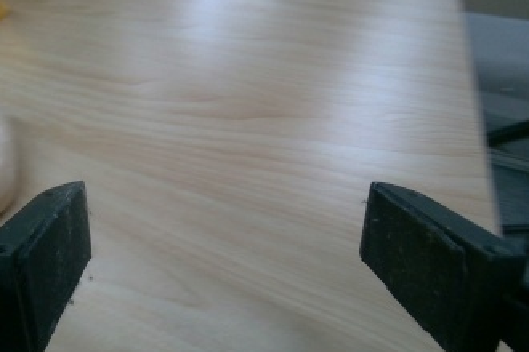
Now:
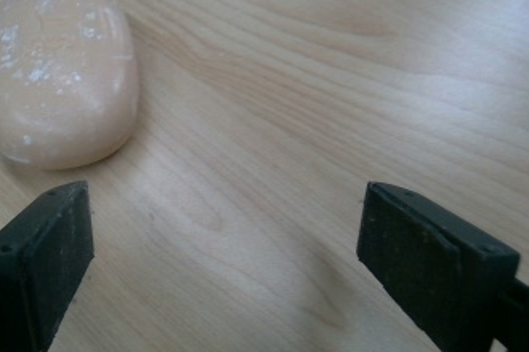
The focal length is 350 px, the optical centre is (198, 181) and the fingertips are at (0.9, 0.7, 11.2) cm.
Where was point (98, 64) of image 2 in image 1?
out of view
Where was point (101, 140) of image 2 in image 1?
out of view
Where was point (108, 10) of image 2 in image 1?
out of view
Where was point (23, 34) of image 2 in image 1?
out of view
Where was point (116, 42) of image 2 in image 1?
out of view
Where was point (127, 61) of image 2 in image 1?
[4, 142]
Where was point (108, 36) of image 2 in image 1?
out of view
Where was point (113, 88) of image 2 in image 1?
out of view
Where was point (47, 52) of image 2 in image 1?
out of view
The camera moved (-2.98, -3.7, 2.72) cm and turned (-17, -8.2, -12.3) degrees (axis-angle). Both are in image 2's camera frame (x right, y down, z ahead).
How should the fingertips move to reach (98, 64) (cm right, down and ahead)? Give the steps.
Match in image 1: out of view, so can't triangulate
Depth by eye ~ 12.1 cm
Right of the camera = (x - centre x) * depth / focal length = (98 - 198) * 12.1 / 350 = -3.5 cm
Down from the camera = (y - centre y) * depth / focal length = (64 - 181) * 12.1 / 350 = -4.0 cm
Offset = (right, down, depth) - fingertips = (-3.5, -4.0, 12.1) - (0.9, 0.7, 11.2) = (-4.4, -4.7, 0.9) cm
Between the fingers? no
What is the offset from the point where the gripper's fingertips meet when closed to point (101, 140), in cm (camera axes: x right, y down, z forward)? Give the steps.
Match in image 1: out of view, so can't triangulate
Depth by eye ~ 12.0 cm
Right of the camera = (x - centre x) * depth / focal length = (101 - 198) * 12.0 / 350 = -3.3 cm
Down from the camera = (y - centre y) * depth / focal length = (140 - 181) * 12.0 / 350 = -1.4 cm
Offset = (right, down, depth) - fingertips = (-3.3, -1.4, 12.0) - (0.9, 0.7, 11.2) = (-4.2, -2.1, 0.8) cm
Between the fingers? maybe
